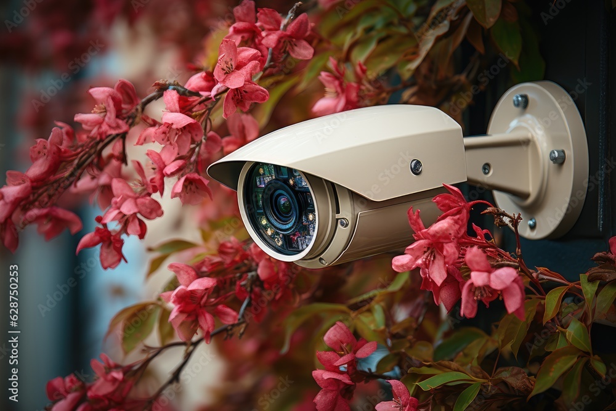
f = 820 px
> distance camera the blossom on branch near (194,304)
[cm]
45.7
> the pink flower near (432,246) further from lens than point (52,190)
No
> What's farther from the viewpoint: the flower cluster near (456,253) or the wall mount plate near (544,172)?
wall mount plate
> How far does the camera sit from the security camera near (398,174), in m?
0.415
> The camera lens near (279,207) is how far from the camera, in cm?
43.6
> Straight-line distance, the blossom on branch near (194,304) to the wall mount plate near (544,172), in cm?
22.4
